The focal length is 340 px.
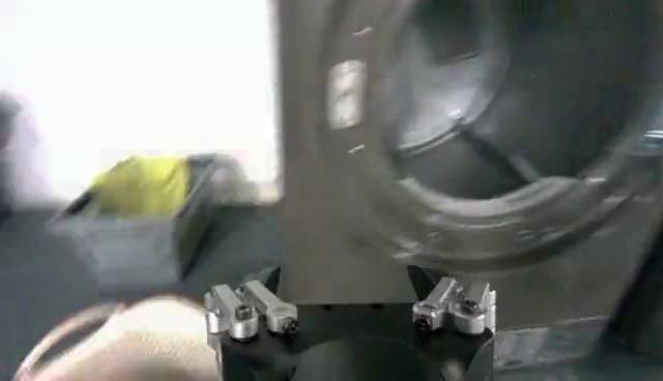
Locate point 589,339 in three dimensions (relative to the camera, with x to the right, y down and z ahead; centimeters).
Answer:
(51.2, 29.1, 66.7)

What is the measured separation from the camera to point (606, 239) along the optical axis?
58.6 centimetres

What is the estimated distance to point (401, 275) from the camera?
1.899 feet

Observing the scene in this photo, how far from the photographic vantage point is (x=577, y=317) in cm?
64.9

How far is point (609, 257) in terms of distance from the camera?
60.7 cm

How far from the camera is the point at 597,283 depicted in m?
0.63

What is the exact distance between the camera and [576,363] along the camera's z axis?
0.68 meters

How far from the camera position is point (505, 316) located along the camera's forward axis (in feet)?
2.04

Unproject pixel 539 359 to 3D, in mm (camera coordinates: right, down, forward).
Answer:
(420, 338, 678)

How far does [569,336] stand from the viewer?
65.9cm

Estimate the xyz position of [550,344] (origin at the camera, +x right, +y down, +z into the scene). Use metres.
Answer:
(0.432, 0.299, 0.662)

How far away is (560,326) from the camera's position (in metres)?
0.65
